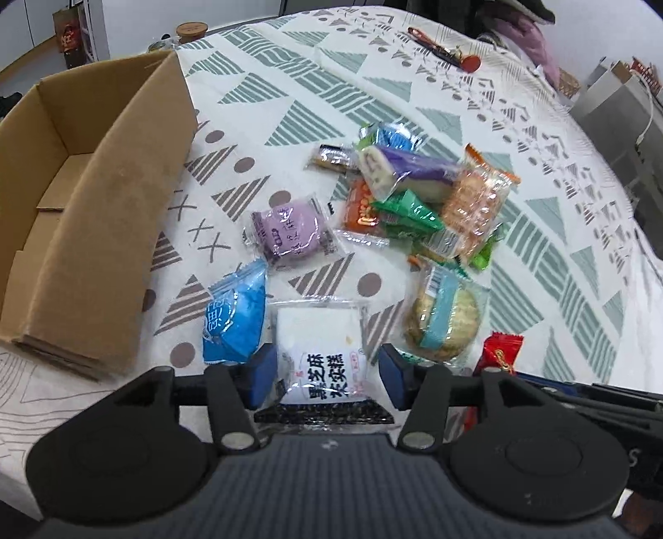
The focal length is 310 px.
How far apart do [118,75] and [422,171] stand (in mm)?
243

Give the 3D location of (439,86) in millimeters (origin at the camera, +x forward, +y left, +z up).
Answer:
(359, -159, 270)

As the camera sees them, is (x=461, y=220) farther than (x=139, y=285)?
Yes

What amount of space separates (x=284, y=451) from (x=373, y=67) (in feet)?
1.436

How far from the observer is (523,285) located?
232 millimetres

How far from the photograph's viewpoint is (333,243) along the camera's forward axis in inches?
8.43

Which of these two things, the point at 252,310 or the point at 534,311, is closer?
the point at 252,310

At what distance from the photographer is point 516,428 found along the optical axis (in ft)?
0.183

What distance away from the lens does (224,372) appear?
0.093m

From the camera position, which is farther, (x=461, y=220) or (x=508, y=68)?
(x=508, y=68)

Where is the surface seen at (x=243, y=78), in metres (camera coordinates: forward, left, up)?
(0.293, 0.098, 0.228)

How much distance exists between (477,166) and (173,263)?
230mm

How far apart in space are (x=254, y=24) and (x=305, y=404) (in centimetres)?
52.1

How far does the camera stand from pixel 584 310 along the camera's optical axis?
0.246m

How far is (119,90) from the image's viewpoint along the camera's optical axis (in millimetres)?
164

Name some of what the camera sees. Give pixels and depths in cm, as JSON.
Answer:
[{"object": "purple bun", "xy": [290, 230], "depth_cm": 19.5}, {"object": "open cardboard box", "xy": [83, 207], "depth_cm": 9.9}, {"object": "tablecloth", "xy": [539, 249], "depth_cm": 25.5}, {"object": "round cracker pack", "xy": [444, 321], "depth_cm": 17.3}, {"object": "blue pouch", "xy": [236, 321], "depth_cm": 15.8}, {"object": "white cake packet", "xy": [321, 357], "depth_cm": 14.2}]

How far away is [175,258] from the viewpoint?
0.635 feet

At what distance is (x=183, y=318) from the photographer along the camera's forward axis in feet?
0.583
